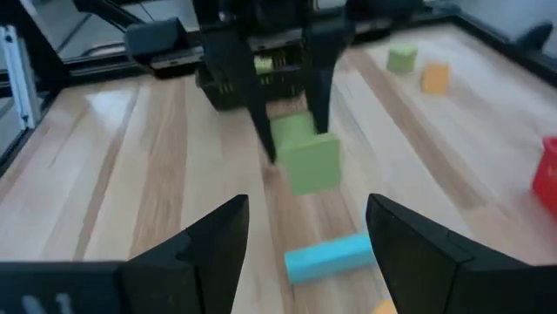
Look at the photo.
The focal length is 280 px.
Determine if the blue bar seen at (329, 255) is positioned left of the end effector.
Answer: No.
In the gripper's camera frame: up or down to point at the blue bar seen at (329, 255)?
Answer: Down.
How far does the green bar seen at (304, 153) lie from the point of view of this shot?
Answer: Approximately 15 cm.
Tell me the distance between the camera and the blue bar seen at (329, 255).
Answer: Approximately 21 cm.
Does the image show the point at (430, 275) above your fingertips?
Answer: No.
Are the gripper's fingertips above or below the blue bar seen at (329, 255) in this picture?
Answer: Above.
